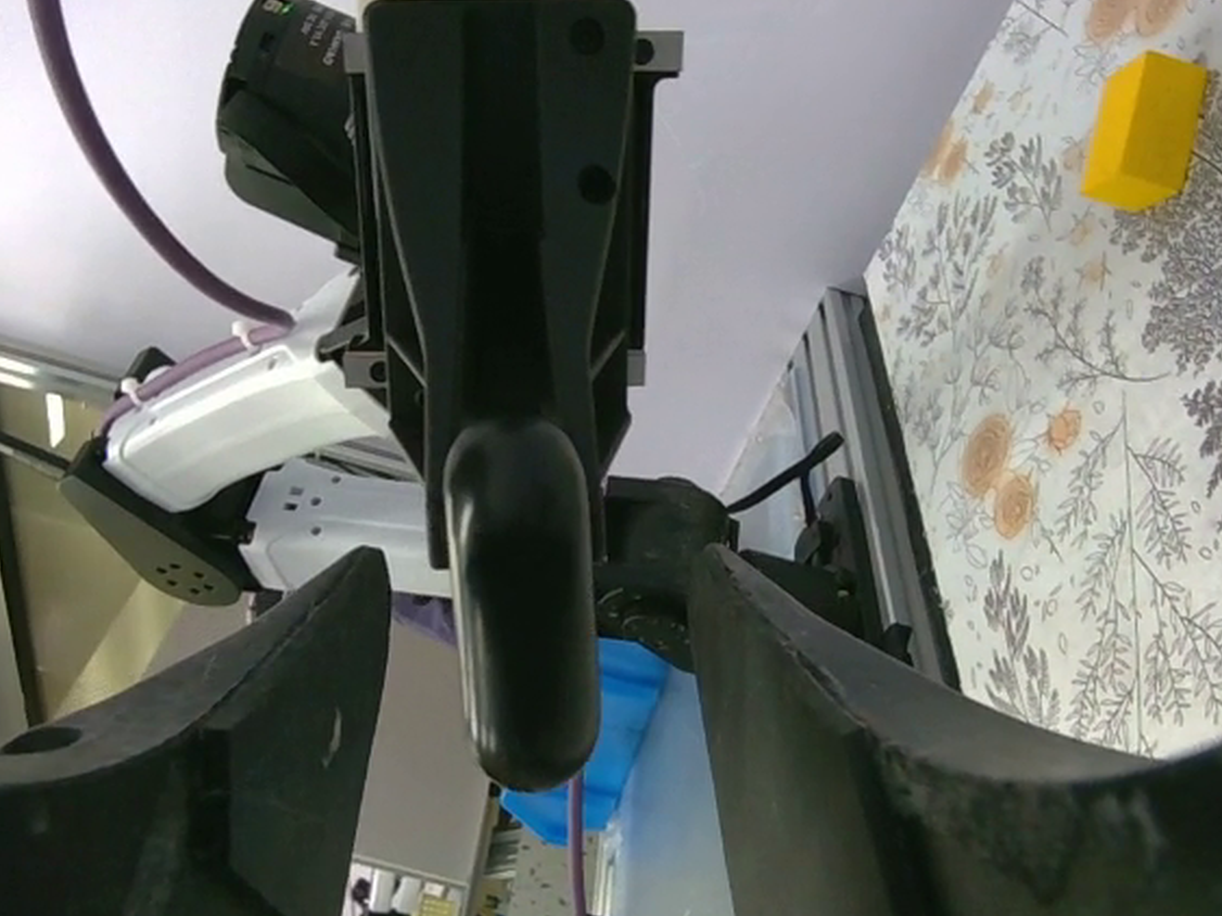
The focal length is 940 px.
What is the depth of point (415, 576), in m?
0.498
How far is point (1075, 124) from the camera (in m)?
0.432
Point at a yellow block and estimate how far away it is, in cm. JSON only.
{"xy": [1151, 107], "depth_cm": 34.5}
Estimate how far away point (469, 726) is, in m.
0.161
